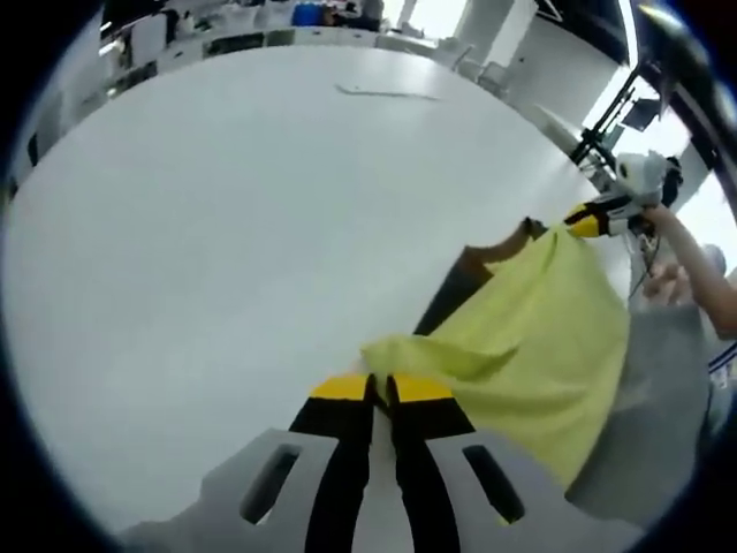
Question: Range to the yellow garment at 541,334?
(A) 163 millimeters (B) 280 millimeters
Answer: A

Question: So how far away from us is the white table at 230,230 in this picture?
(A) 96 millimeters (B) 155 millimeters
Answer: B

Question: How far off is point 519,101 from whoever took this picture?
(A) 6458 millimeters (B) 1654 millimeters (C) 3268 millimeters
Answer: C

